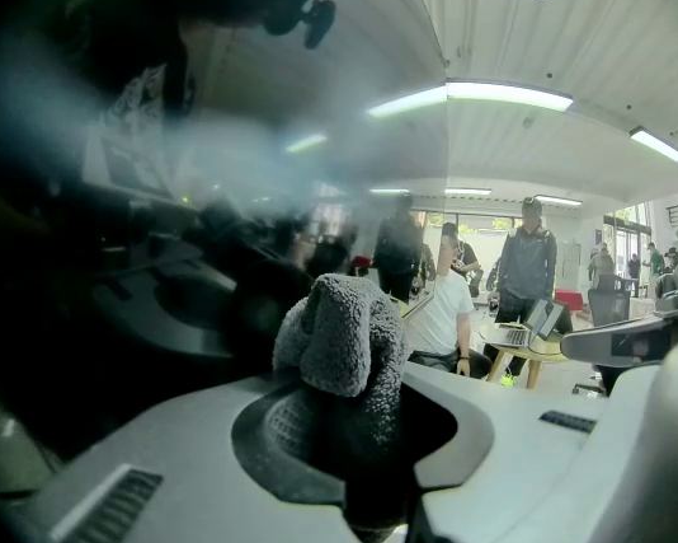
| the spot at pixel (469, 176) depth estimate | 3.16 meters |
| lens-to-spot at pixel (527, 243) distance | 1.28 meters |
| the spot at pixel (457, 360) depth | 1.06 meters |
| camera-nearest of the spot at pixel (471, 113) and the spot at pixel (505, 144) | The spot at pixel (471, 113) |
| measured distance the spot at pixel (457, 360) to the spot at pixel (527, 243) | 1.29 meters |
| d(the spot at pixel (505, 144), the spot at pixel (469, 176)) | 1.14 meters |
